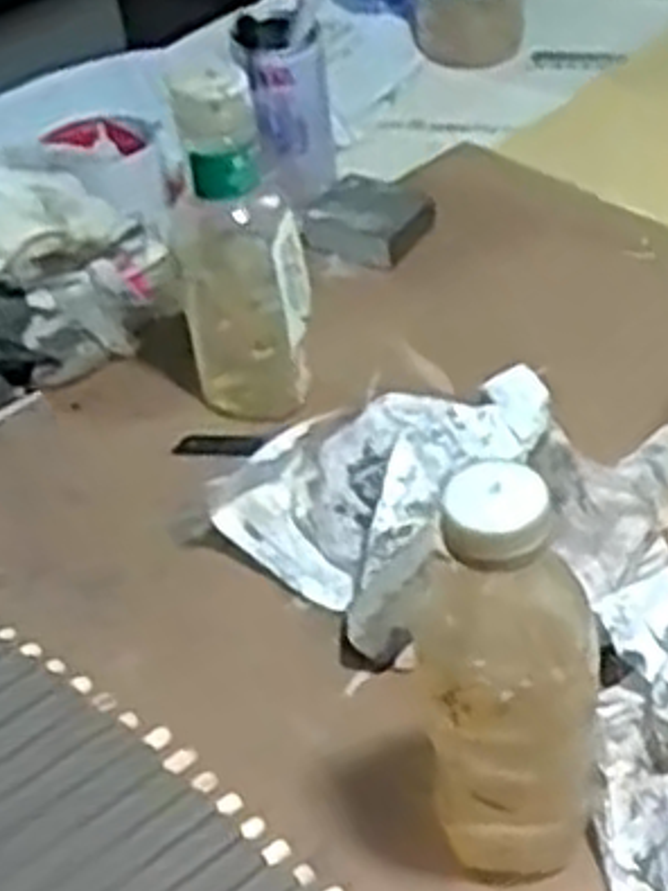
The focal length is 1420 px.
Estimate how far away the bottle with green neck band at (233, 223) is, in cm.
77.6
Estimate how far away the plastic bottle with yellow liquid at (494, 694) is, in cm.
57.6
